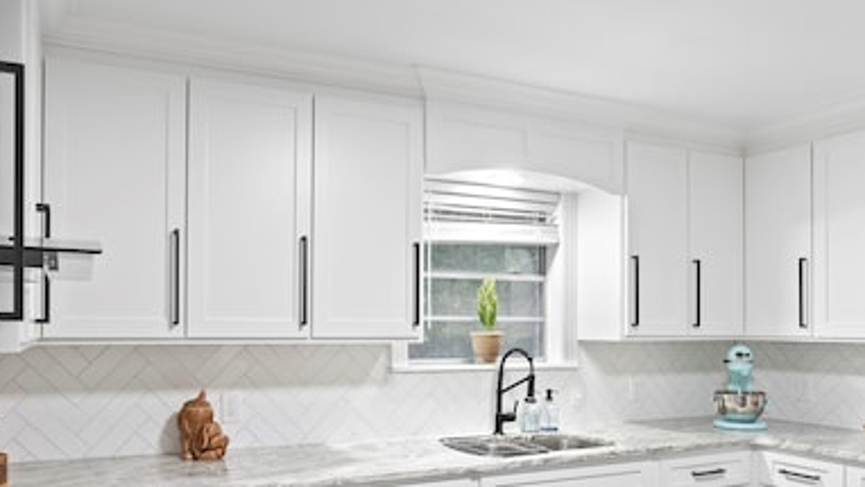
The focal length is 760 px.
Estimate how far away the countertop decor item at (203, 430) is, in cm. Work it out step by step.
Edge pixels: (203, 390), (203, 461)
Physical size ≈ 27.3 cm
Size in the image = 461 - 390 = 71 px
Depth = focal length · physical size / size in the image = 760 · 27.3 / 71 = 292.2 cm
